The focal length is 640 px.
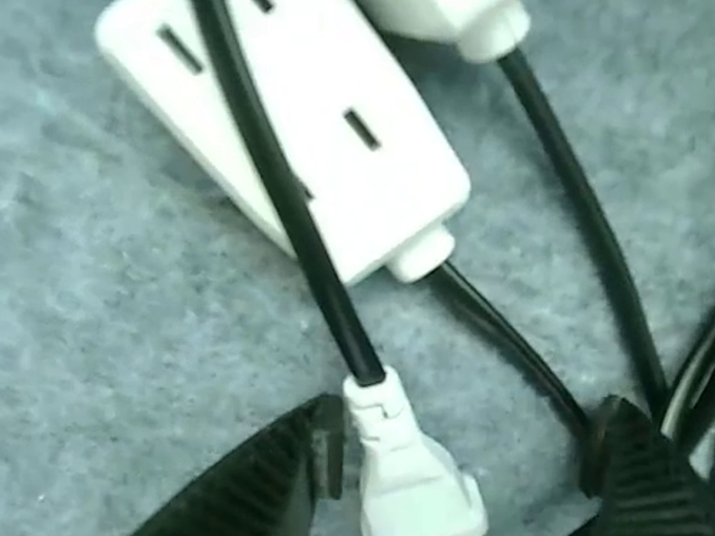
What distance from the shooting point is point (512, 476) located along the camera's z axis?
0.427 ft

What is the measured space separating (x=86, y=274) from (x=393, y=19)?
6.8 cm

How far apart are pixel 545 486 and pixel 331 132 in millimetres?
87

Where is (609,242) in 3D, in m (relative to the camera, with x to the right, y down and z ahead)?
(0.044, -0.004, 0.111)

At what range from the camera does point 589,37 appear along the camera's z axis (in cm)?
10.3

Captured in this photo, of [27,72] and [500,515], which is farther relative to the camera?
[500,515]

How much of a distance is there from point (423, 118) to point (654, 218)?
5.1 centimetres

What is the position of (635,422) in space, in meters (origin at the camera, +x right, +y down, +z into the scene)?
(0.047, 0.026, 0.107)

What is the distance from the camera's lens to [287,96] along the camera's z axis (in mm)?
87

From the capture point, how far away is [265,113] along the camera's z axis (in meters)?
0.085

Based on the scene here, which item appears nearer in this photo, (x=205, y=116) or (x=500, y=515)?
(x=205, y=116)

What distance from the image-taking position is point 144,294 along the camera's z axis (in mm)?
116

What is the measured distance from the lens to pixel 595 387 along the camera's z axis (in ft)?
0.405

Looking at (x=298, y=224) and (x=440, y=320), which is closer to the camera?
(x=298, y=224)

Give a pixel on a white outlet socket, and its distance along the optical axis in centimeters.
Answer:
[293, 111], 8.8 centimeters

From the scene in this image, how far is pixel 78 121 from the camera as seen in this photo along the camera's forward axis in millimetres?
107

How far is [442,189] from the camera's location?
9.2 cm

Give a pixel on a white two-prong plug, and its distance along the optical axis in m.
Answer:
(413,489), 0.112 m

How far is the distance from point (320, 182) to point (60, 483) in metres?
0.086
